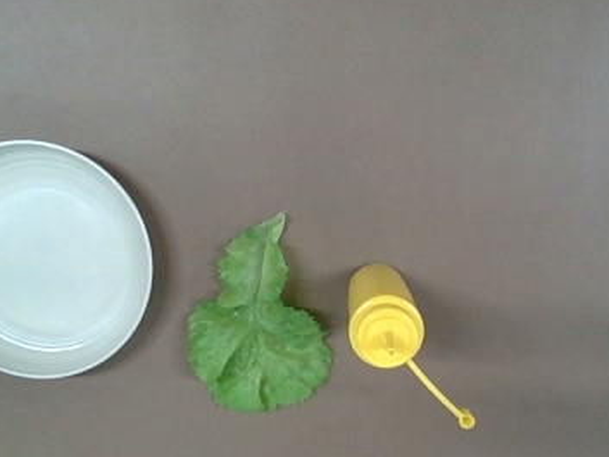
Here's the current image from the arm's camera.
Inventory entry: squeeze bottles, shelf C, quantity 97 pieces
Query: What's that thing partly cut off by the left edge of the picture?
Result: a pale round plate
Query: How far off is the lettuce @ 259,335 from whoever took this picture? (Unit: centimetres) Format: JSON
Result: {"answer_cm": 55.5}
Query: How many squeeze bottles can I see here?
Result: one
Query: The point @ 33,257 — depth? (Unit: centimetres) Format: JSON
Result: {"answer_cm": 56.9}
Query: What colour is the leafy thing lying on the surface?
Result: green
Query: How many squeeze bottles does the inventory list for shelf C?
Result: 97 pieces
